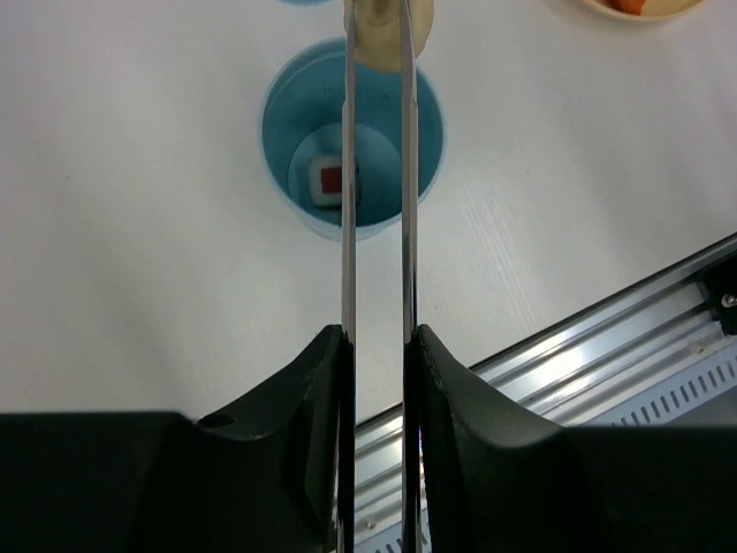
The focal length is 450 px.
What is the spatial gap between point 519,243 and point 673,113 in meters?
0.195

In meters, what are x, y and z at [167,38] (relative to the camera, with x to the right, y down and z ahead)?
(-0.178, -0.205, 0.382)

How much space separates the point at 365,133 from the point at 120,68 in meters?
0.216

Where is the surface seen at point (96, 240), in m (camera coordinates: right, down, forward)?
(-0.239, -0.032, 0.382)

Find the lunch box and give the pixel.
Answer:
(351,137)

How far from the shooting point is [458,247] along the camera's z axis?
0.411 meters

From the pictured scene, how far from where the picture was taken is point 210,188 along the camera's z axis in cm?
38.9

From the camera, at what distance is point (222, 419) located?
0.073m

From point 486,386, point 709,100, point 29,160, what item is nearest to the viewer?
point 486,386

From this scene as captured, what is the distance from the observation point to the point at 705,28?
1.384 ft

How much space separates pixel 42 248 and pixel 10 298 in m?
0.050

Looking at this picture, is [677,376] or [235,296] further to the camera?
[677,376]

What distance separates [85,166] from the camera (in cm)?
38.0

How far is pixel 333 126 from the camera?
1.265 ft

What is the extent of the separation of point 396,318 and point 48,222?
12.21 inches

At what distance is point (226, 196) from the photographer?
0.391 metres

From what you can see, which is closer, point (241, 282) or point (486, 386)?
point (486, 386)

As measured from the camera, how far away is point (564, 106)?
1.358 feet
